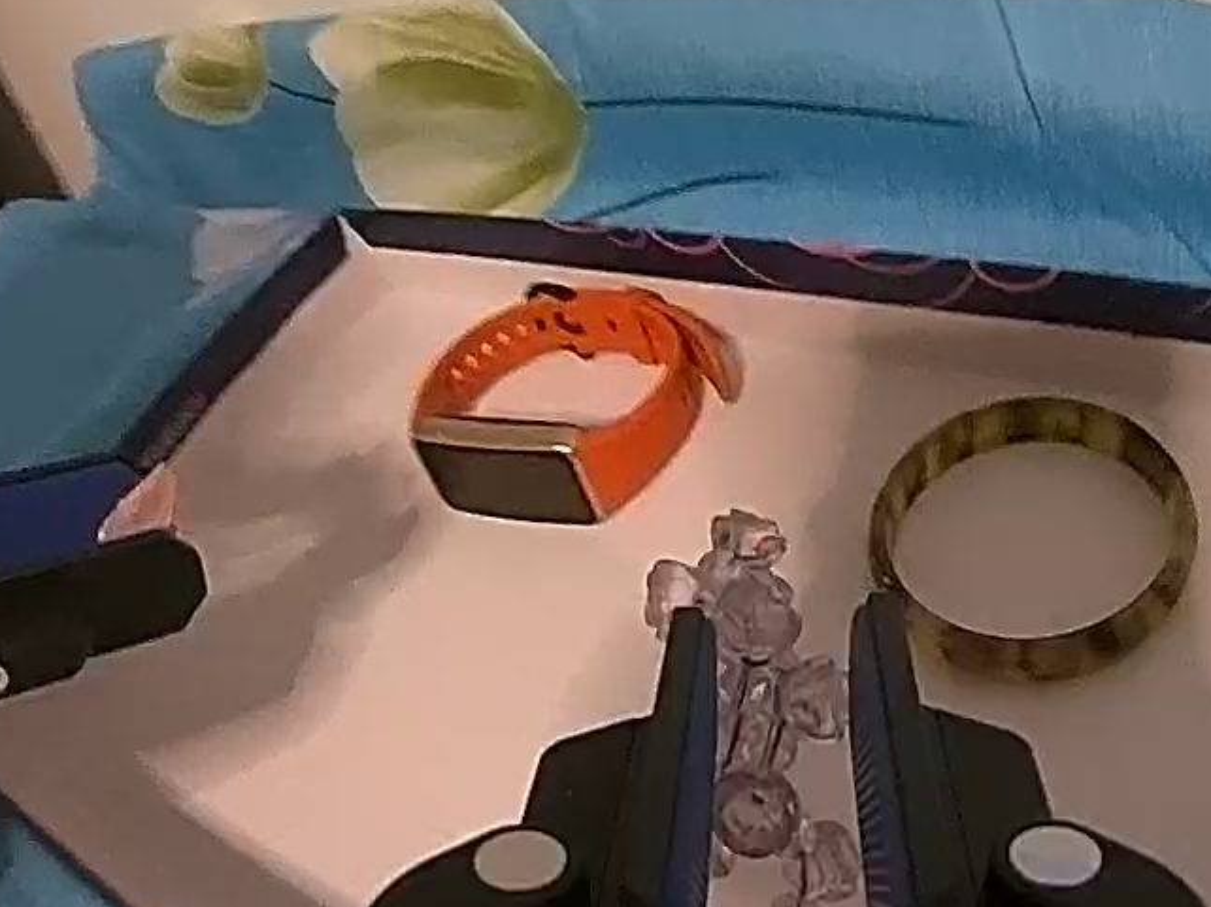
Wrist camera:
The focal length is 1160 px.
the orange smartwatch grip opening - 6.7 centimetres
